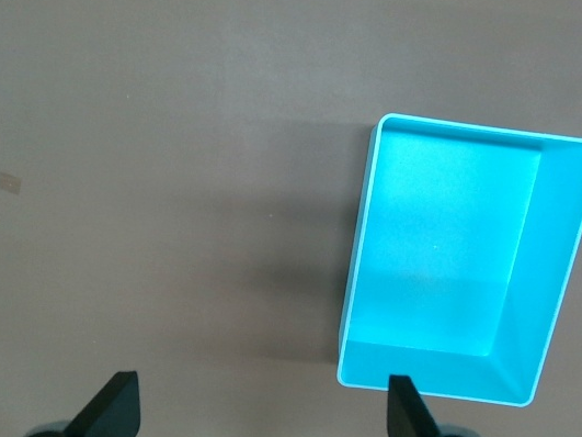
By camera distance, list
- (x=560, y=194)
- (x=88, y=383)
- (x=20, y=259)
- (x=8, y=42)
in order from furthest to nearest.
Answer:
(x=88, y=383) > (x=20, y=259) > (x=8, y=42) > (x=560, y=194)

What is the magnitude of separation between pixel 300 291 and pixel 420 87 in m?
0.31

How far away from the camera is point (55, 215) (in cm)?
57.5

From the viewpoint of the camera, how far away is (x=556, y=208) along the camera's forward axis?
493 millimetres

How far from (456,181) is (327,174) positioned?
0.550ft

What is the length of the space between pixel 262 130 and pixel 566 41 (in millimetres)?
383

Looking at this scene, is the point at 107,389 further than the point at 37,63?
No

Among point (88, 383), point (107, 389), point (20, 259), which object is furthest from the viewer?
point (88, 383)

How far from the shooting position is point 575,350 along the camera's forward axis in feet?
1.94

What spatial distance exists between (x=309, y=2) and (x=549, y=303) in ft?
1.49

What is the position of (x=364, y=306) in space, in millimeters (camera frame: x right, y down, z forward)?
(102, 123, 587)

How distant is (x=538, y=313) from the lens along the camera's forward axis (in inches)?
19.77

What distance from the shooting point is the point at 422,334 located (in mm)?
593

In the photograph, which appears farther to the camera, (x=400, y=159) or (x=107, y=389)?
(x=400, y=159)

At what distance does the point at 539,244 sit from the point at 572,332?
0.17m

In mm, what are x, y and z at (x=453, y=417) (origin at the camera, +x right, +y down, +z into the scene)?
(243, 298, 620)

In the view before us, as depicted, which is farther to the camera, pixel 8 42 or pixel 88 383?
pixel 88 383

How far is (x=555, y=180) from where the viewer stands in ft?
1.64

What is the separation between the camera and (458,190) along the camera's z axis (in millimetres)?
549

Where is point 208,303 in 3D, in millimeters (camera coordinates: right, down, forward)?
(-115, 120, 594)

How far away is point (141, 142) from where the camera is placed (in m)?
0.55

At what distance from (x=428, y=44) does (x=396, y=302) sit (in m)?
0.34

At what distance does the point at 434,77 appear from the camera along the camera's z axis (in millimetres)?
522
